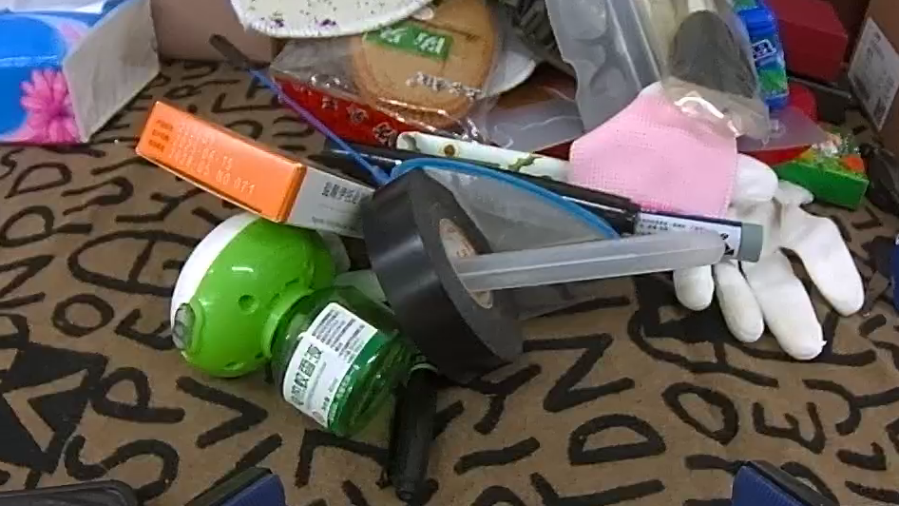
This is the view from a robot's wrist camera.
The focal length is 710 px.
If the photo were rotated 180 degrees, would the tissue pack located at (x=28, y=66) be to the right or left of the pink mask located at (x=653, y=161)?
Right.

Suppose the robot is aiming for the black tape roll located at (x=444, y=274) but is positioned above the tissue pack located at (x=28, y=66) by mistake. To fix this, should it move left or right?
Right.

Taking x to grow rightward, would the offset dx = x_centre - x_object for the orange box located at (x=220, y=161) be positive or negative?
Positive.

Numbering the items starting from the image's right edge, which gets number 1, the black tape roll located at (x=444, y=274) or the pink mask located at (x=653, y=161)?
The pink mask.

